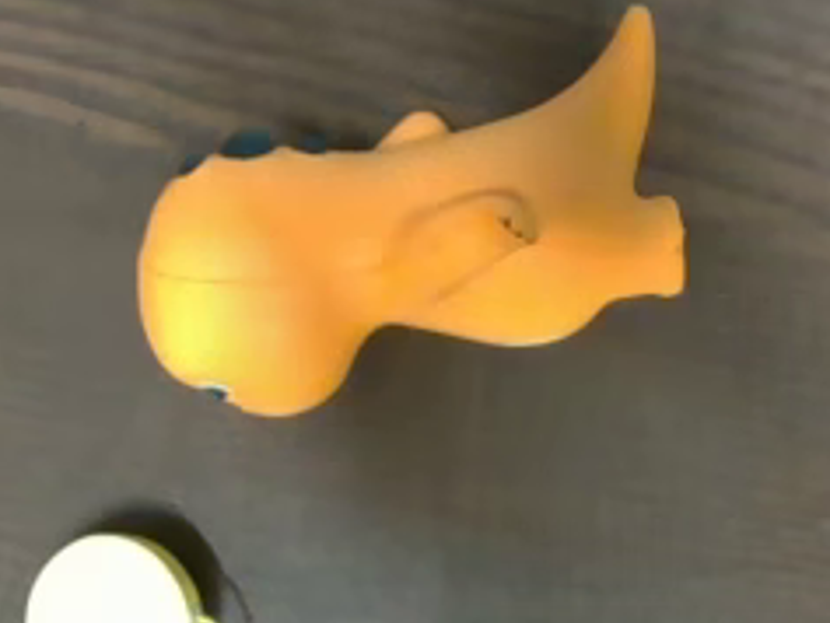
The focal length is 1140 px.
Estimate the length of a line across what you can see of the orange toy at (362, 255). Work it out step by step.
Physical span ≈ 13.1 cm
Edge pixels: (148, 332), (636, 159)
Span in the image = √((636 − 148)² + (332 − 159)²) = 518 px
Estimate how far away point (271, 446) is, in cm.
32.7
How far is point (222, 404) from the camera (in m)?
0.327
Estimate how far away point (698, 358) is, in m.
0.341
